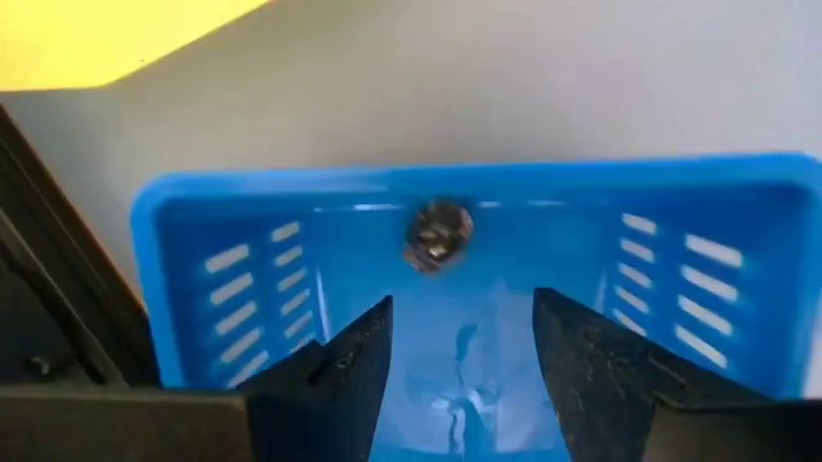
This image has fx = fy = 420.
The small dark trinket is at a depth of 11.3 cm.
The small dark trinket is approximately 2.1 cm in width.
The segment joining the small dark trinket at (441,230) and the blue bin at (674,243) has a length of 5.5 cm.
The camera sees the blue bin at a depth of 9.1 cm.
